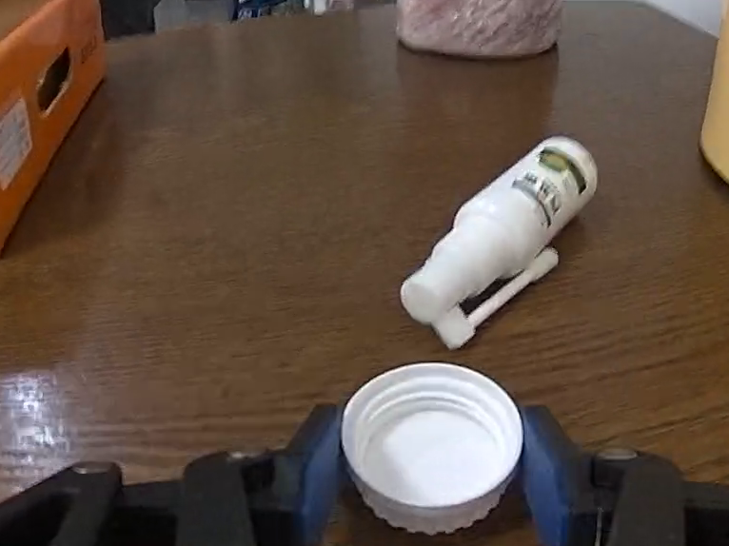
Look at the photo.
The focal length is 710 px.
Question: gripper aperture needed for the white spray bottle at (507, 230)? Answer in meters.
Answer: Roughly 0.034 m.

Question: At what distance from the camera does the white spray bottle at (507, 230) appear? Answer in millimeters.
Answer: Roughly 221 mm.

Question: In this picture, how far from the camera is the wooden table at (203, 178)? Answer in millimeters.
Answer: Roughly 300 mm.

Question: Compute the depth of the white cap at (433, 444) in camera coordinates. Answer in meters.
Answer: Roughly 0.135 m.

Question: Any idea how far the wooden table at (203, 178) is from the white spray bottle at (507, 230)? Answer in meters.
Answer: Roughly 0.150 m.

